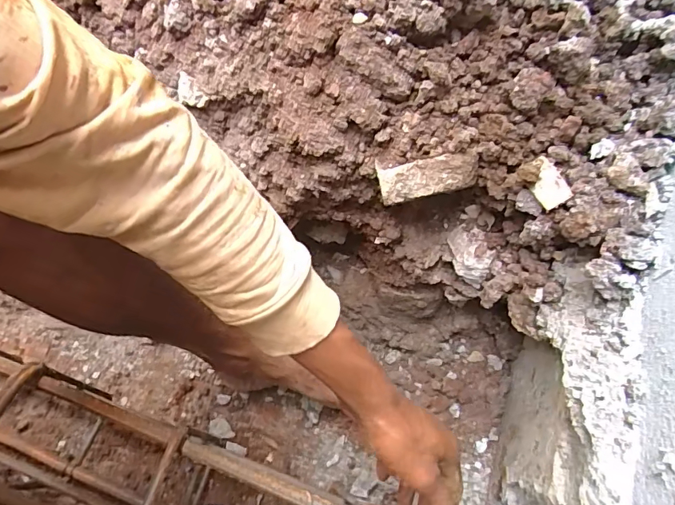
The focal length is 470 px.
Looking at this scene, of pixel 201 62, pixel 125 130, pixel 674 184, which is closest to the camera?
pixel 125 130

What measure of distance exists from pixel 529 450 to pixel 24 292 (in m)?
0.42

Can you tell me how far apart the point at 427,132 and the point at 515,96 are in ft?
0.21

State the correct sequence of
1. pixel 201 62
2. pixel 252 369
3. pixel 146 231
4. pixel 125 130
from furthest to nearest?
1. pixel 252 369
2. pixel 201 62
3. pixel 146 231
4. pixel 125 130

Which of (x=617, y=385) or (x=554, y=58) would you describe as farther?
(x=554, y=58)

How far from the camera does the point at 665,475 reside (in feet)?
0.76

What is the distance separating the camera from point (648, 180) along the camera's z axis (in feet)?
1.01

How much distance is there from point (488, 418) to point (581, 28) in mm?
427

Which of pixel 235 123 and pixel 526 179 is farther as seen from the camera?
pixel 235 123

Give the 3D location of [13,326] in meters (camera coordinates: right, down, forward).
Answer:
(-0.488, 0.111, 0.701)

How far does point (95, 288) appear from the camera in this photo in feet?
1.15

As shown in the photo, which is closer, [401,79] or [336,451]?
[401,79]

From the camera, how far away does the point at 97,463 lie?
60.3 centimetres

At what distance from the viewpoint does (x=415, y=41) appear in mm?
341

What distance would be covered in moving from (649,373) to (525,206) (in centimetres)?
13.8

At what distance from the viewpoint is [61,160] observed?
0.23m

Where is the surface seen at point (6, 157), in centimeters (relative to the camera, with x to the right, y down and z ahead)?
(-15.0, -4.3, 21.1)

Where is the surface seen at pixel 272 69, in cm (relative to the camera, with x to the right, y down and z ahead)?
(-5.0, -14.0, 35.6)

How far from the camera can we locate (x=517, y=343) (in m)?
0.52

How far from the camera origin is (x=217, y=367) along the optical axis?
0.57 meters

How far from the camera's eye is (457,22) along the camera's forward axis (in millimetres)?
339

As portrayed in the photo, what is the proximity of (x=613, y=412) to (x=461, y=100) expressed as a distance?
0.23 meters

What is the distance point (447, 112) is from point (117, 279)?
279mm
